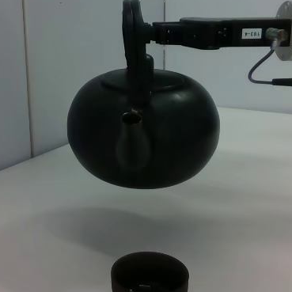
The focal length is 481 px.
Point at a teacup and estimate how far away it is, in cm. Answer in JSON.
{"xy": [149, 277], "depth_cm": 34.1}
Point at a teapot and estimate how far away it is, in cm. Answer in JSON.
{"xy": [144, 131], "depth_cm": 34.3}
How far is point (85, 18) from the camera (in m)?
0.720
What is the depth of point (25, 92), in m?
0.637
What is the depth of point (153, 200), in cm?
49.9
